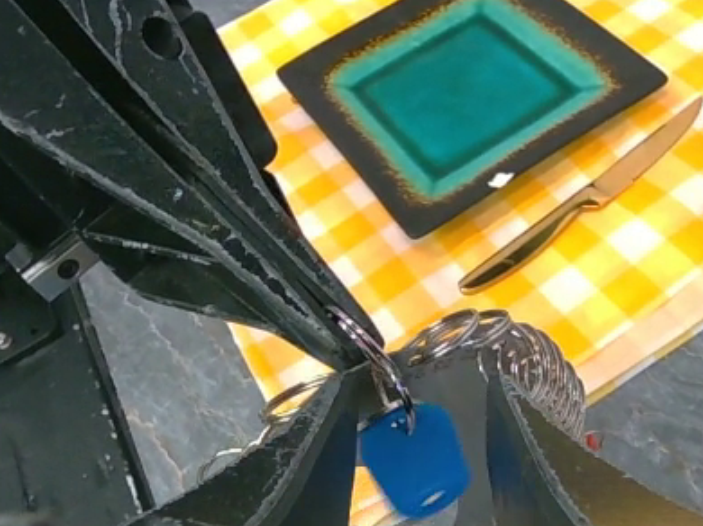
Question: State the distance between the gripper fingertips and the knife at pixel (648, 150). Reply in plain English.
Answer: Looks like 0.360 metres.

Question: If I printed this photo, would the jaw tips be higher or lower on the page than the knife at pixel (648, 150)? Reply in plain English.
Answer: In the photo, the jaw tips appear lower than the knife at pixel (648, 150).

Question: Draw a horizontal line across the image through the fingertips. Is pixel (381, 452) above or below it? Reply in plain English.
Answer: Pixel (381, 452) appears below the fingertips in the image.

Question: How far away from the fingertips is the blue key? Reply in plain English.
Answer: It measures 0.021 metres.

